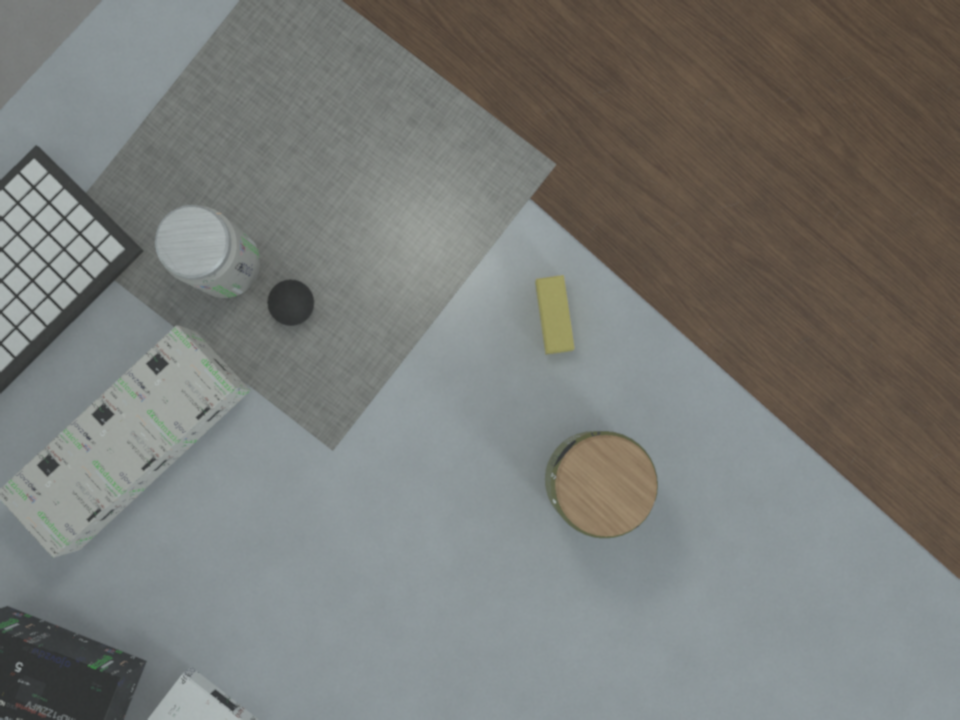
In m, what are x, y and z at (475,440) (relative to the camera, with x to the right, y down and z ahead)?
(-0.004, 0.069, 1.079)

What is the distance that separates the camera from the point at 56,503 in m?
1.008

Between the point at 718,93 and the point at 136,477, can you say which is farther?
the point at 718,93

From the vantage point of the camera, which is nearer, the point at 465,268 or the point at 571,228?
the point at 465,268

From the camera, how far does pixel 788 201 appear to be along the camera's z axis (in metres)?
1.909

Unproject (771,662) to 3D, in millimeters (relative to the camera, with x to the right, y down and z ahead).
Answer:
(249, 258, 1066)

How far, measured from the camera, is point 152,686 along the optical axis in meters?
1.068

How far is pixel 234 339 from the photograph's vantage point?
108.4 cm

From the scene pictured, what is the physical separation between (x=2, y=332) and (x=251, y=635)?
335 mm

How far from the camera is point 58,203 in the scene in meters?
1.074

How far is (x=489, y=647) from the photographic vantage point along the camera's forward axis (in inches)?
42.06

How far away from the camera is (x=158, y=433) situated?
1011 millimetres

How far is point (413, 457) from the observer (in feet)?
3.537

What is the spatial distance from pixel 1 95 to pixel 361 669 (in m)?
1.004

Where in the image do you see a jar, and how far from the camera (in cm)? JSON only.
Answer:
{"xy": [207, 251], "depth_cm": 95.9}

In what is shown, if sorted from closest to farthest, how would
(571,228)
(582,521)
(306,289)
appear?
(582,521)
(306,289)
(571,228)

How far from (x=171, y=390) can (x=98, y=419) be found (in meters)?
0.063

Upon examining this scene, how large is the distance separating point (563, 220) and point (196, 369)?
0.989 m

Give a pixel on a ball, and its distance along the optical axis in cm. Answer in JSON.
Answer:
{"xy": [290, 302], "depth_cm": 104.5}
